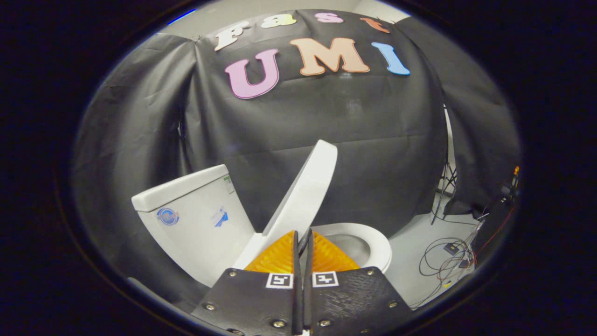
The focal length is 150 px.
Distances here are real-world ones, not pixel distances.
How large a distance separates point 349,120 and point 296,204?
605mm

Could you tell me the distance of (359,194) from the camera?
699mm

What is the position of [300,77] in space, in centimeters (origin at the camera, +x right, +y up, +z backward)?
(-1.2, 52.0, -58.5)

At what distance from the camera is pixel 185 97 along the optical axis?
55.7 centimetres

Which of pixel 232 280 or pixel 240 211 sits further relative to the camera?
pixel 240 211

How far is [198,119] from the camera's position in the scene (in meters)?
0.629

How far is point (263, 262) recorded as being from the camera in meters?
0.088

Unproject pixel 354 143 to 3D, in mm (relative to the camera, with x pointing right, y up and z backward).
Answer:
(232, 156, -642)

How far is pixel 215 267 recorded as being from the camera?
290 millimetres

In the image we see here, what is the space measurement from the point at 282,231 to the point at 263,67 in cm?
83.2

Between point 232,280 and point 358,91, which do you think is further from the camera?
point 358,91

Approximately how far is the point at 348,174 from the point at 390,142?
27.1cm

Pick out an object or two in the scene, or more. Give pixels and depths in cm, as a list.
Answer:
- bowl [350, 244]: 44.2 cm
- seat [376, 242]: 36.3 cm
- tank [196, 219]: 30.4 cm

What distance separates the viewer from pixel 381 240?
362 mm

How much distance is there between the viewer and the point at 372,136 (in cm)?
62.5

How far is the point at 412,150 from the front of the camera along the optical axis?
62.0cm

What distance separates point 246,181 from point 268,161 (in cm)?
17.4

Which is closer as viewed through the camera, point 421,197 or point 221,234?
point 221,234
